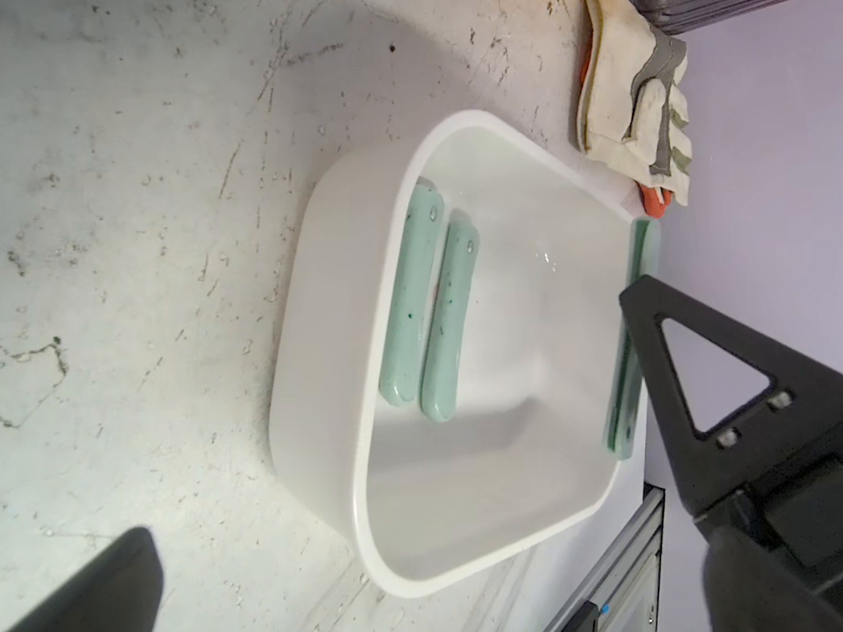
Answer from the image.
side shift to align with the white box at 322,277 ... Left 4.1 cm
